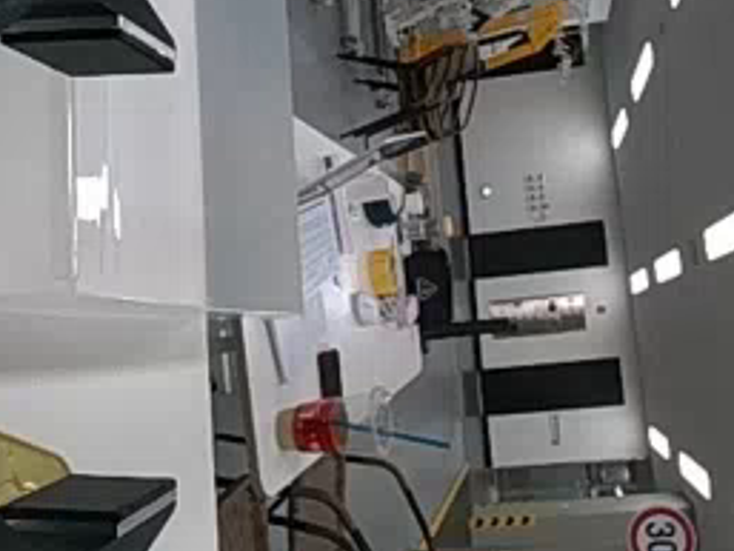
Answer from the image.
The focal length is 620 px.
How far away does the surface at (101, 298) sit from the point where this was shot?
29.6 centimetres
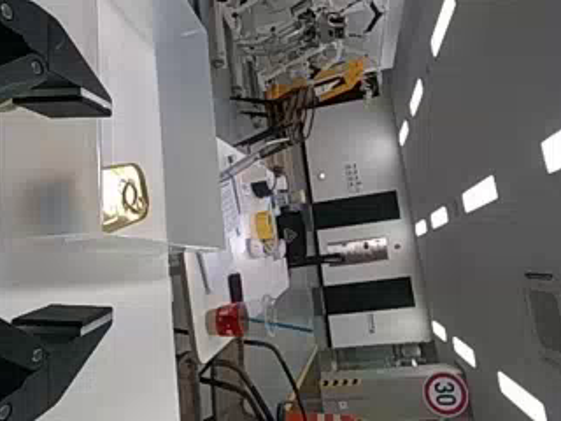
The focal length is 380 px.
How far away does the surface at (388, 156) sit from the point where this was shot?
798.3 centimetres
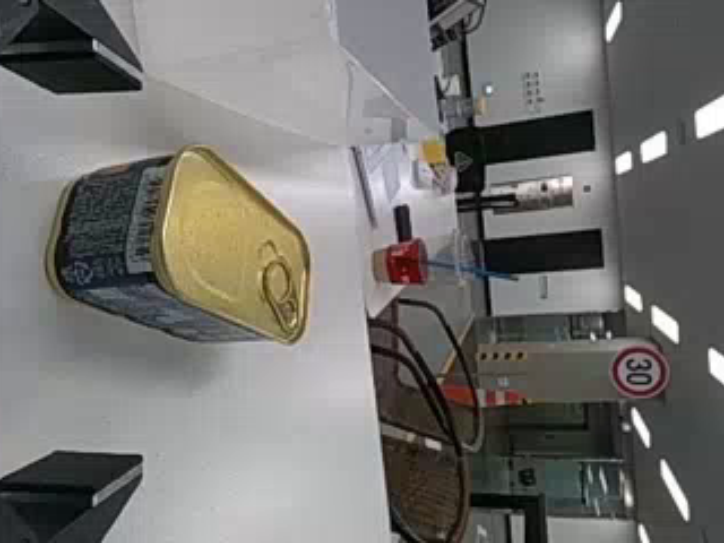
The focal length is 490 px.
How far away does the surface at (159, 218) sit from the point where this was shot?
15.3 centimetres
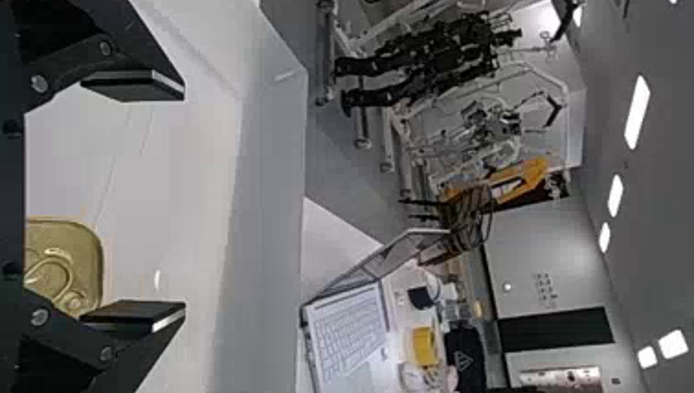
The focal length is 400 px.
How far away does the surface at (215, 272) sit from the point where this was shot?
36.7 centimetres
